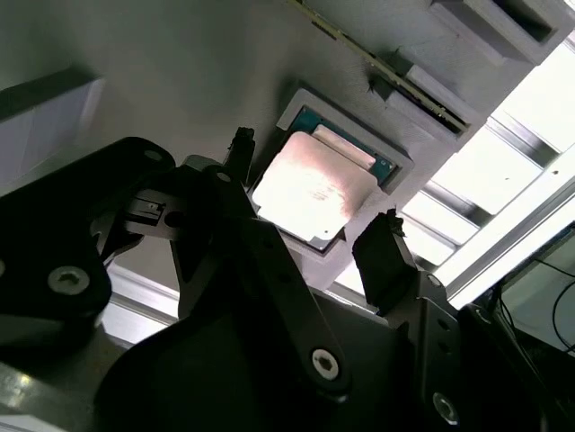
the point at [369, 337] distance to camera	8.2 cm
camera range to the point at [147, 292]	21.8 cm
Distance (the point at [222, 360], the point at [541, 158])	17.5 cm
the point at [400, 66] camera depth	12.8 cm
